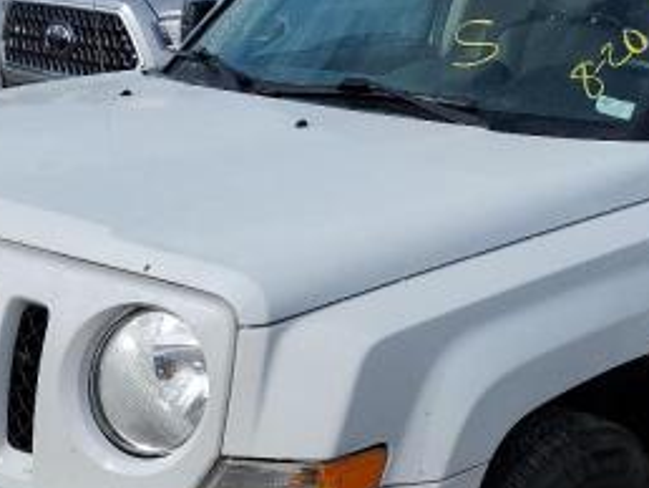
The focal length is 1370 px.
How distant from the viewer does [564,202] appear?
2.63m

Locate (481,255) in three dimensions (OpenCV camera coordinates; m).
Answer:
(0.28, 0.02, 2.45)

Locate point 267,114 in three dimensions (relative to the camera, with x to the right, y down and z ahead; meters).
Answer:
(-0.13, -0.30, 3.19)

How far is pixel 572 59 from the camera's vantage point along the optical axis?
316 centimetres

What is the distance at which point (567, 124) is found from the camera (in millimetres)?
3026

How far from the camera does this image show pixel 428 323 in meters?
2.22

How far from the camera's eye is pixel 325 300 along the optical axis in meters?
2.19

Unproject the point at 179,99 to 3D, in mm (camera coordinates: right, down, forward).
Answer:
(-353, -354, 3410)

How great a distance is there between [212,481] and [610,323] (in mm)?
836

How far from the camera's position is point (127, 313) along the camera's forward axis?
224 centimetres

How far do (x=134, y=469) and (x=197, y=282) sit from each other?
32 centimetres

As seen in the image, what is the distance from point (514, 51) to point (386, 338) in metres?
1.31

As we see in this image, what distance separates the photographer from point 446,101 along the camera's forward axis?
318 cm

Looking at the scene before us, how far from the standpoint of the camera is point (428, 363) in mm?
2223

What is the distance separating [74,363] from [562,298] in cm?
88

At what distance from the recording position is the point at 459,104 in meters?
3.16
